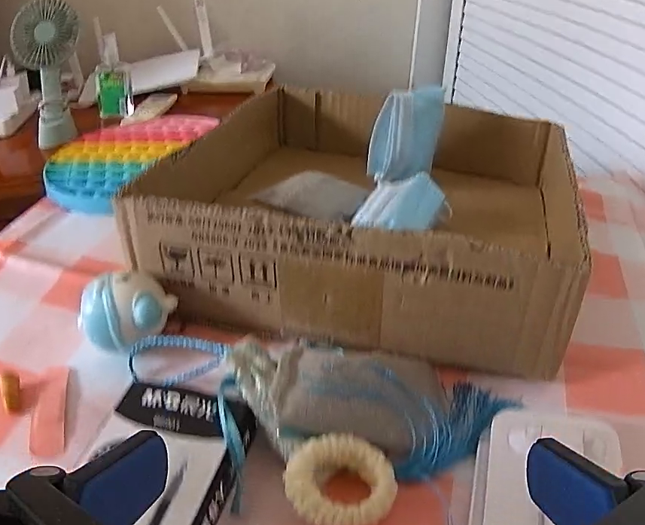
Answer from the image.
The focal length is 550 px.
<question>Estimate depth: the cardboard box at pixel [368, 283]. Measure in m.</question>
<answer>About 0.28 m.</answer>
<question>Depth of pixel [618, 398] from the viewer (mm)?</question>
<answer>Approximately 273 mm.</answer>
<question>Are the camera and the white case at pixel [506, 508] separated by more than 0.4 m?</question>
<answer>no</answer>
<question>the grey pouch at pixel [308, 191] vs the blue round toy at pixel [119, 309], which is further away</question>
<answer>The grey pouch lies farther out.</answer>
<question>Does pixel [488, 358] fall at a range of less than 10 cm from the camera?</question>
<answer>no</answer>
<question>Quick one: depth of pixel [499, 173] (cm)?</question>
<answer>Looks like 48 cm.</answer>
